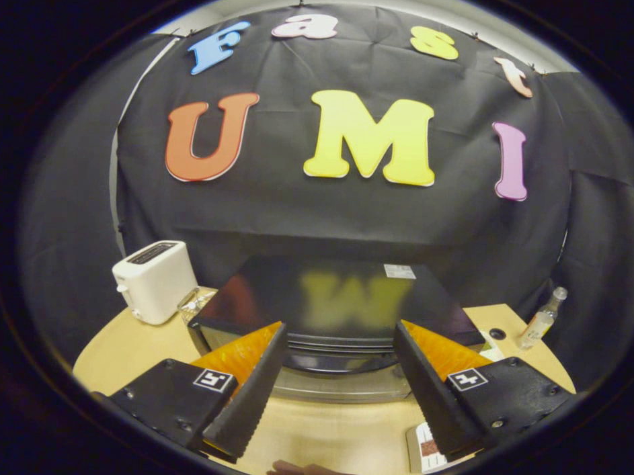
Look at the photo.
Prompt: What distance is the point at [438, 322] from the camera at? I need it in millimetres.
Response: I'd estimate 188 mm.

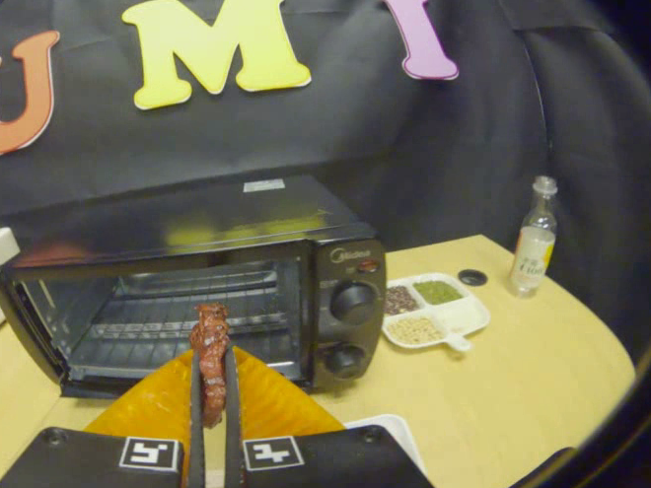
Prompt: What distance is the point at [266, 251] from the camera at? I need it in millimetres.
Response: I'd estimate 204 mm.

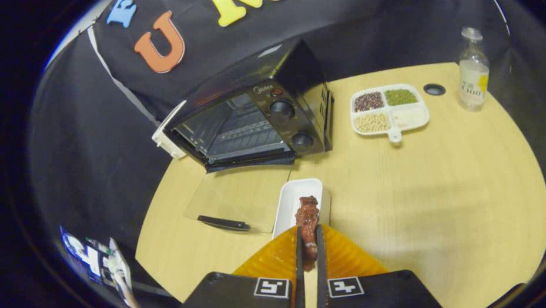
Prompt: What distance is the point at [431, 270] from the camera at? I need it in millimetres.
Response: I'd estimate 119 mm.

